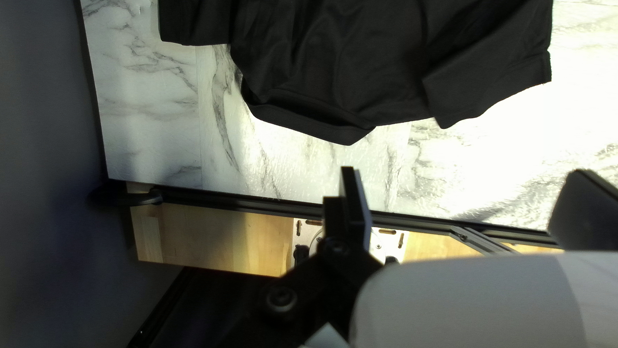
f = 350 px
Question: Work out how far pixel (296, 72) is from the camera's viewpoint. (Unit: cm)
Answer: 45.6 cm

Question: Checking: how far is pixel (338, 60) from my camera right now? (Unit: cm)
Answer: 44.7 cm

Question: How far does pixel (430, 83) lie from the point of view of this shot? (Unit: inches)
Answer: 17.4 in

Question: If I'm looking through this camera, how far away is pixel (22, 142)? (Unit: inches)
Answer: 16.7 in

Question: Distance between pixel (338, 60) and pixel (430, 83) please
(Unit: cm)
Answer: 12.0 cm

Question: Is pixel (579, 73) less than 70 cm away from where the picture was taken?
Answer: Yes

